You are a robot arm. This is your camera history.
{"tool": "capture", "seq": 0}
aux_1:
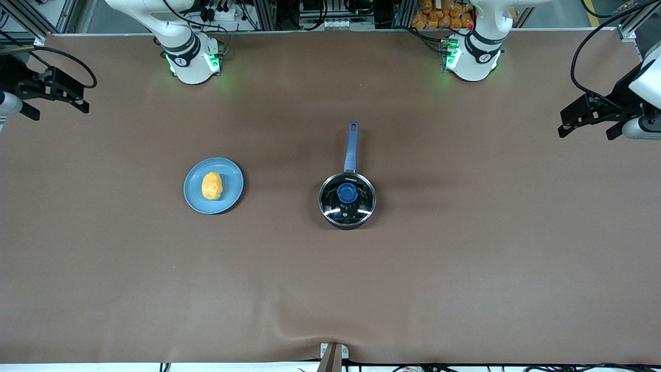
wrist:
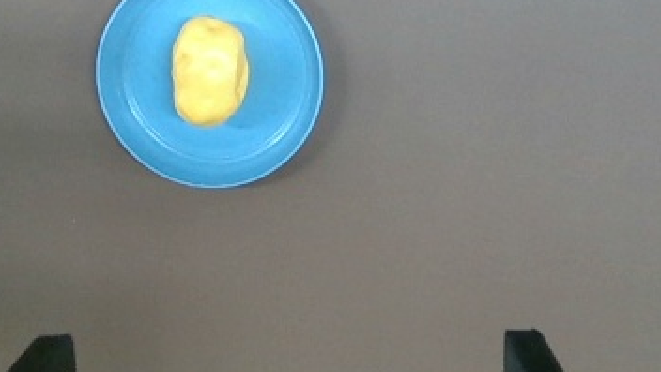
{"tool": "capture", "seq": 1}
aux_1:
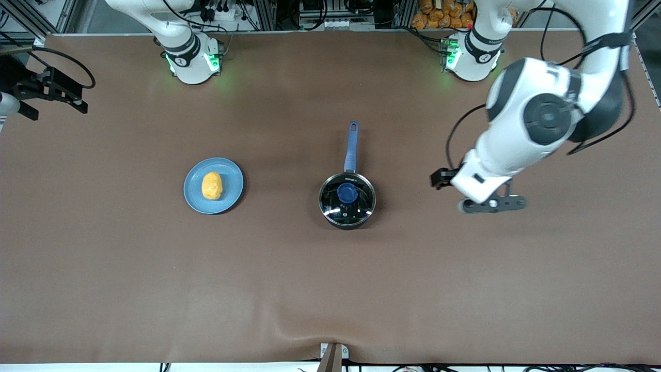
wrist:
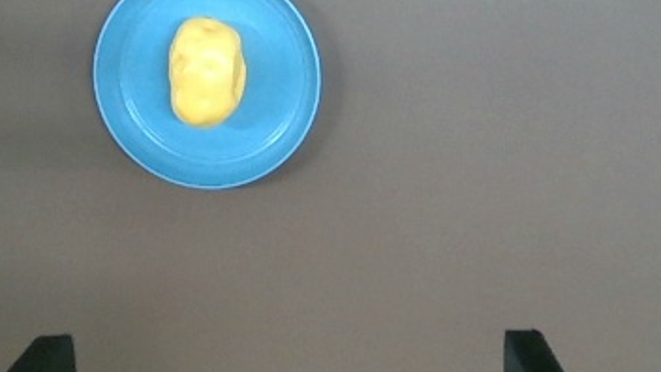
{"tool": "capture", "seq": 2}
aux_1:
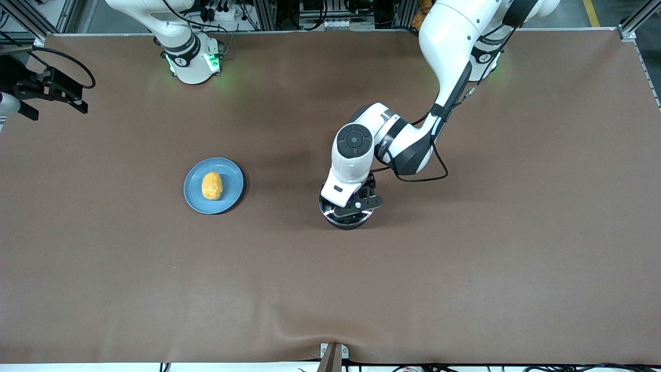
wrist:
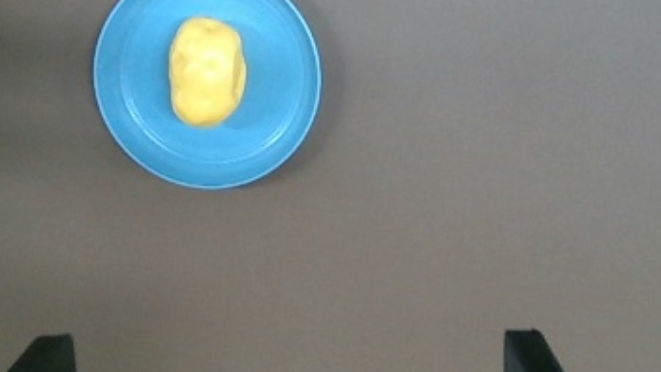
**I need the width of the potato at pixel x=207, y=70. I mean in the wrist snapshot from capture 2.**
about 6.3 cm

